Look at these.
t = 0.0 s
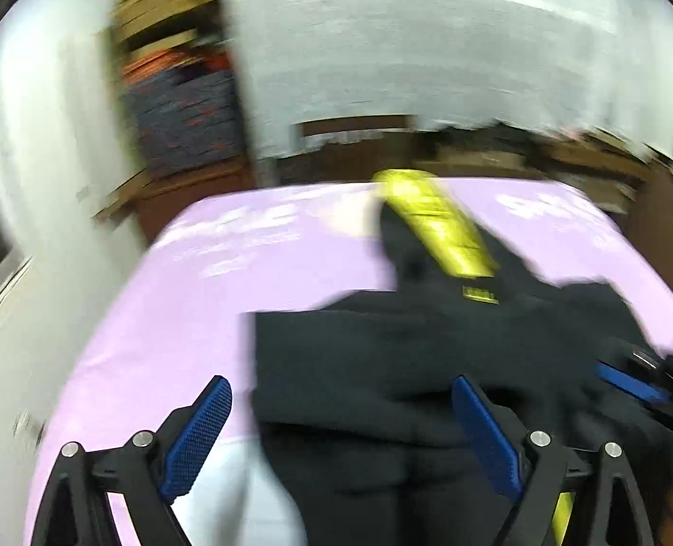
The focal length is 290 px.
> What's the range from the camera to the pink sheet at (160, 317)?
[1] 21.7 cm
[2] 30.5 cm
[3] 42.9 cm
2
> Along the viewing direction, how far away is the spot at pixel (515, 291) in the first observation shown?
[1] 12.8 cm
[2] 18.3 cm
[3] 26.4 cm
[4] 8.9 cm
3
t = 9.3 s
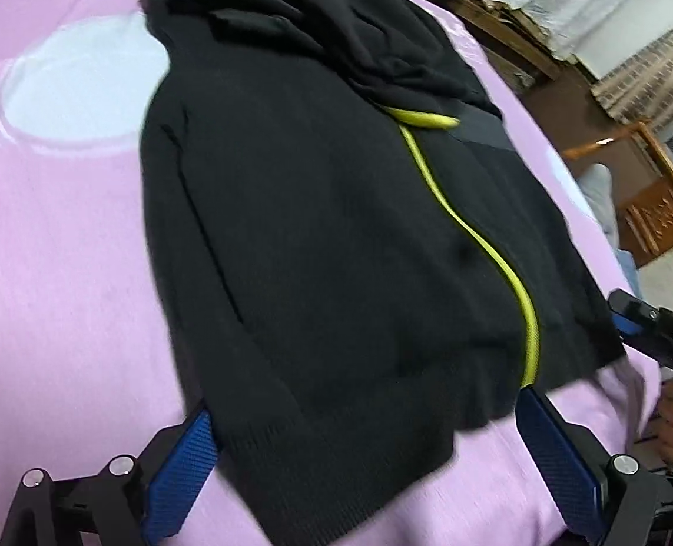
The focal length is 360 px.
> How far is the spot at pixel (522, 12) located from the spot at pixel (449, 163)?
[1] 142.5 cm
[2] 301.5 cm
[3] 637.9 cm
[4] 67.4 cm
1
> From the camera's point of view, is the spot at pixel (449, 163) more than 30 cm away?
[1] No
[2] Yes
1
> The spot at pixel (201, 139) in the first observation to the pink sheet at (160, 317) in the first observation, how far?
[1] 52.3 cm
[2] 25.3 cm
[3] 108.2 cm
3
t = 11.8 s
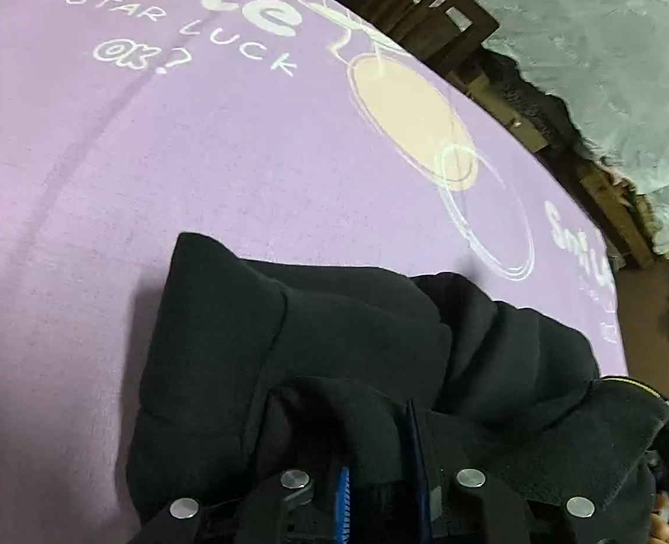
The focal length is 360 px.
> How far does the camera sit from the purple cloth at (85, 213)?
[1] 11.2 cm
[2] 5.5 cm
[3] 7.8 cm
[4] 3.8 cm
1
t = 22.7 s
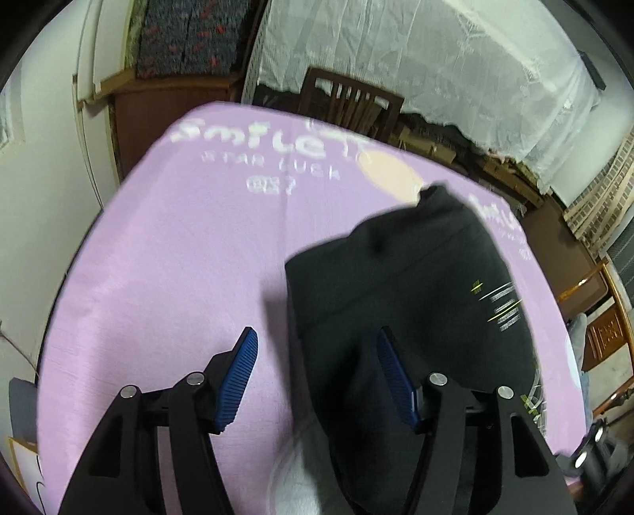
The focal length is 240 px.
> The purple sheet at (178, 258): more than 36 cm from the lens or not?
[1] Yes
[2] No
2
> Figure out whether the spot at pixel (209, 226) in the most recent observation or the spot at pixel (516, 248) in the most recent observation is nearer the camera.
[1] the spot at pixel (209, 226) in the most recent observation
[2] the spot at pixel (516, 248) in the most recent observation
1
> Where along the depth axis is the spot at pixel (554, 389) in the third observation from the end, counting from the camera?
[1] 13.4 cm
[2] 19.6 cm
2
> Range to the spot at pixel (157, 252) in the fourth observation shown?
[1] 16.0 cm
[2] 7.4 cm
1
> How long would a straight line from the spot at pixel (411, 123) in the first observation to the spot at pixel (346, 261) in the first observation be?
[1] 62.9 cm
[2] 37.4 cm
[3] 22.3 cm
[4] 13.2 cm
1
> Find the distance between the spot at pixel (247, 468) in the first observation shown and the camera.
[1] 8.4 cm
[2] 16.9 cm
2
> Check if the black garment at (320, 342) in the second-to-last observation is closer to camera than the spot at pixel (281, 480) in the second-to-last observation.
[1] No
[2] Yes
1
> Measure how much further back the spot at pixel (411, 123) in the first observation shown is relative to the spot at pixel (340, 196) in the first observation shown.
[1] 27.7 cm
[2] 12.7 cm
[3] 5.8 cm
1
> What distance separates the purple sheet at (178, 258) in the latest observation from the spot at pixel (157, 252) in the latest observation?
1.9 cm
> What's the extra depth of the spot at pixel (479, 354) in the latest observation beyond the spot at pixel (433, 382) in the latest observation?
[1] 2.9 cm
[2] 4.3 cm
2
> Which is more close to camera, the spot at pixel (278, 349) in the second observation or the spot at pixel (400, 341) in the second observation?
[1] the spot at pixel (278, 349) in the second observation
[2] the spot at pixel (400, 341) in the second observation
1
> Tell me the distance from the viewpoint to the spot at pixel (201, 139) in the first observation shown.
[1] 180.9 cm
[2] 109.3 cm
2
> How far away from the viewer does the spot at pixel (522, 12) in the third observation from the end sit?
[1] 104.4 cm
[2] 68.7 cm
1
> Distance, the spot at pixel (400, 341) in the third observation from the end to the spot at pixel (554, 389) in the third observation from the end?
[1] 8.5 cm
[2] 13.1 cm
2
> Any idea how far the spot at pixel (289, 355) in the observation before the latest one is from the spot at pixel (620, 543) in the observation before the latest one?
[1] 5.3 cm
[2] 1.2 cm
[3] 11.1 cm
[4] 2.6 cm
3
